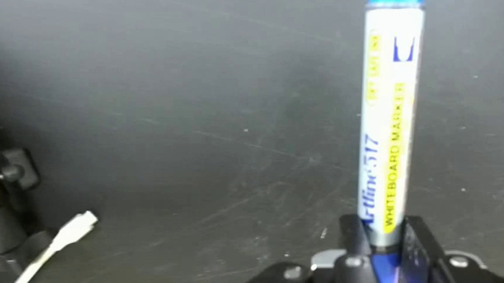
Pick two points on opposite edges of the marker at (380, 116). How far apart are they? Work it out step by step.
True size ≈ 1.8 cm
Endpoints: (361, 116), (413, 118)
Apparent size = √((413 − 361)² + (118 − 116)²) = 52 px
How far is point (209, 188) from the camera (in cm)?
26.5
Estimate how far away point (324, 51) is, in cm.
23.0
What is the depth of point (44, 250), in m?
0.270
